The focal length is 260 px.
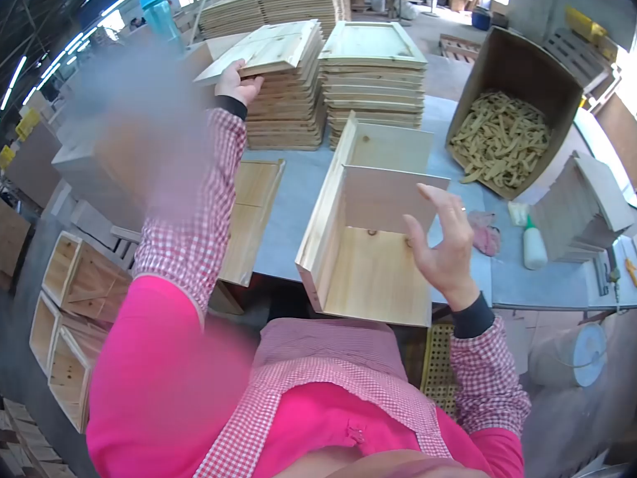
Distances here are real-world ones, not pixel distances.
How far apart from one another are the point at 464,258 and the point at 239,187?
22.15 inches

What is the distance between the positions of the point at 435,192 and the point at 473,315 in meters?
0.167

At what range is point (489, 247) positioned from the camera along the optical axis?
502 millimetres

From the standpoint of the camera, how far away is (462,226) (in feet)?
0.859

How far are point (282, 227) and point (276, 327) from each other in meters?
0.273

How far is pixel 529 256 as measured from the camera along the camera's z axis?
0.463m

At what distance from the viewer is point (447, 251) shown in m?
0.266

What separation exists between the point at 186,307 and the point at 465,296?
315 mm

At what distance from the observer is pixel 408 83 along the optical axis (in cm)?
46.6

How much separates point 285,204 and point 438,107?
0.675 m

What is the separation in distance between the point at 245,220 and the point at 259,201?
6.5 centimetres

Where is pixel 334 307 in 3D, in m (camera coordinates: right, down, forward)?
(0.032, 0.134, 0.487)

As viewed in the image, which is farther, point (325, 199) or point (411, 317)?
point (411, 317)

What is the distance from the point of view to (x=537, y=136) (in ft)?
1.498

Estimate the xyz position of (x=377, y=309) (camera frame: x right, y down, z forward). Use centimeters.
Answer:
(11.6, 13.8, 47.8)

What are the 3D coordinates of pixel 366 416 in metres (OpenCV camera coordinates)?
(0.048, 0.179, 0.209)

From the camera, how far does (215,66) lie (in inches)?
16.10

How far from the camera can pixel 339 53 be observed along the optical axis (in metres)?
0.474

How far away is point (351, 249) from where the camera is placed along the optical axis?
21.33 inches
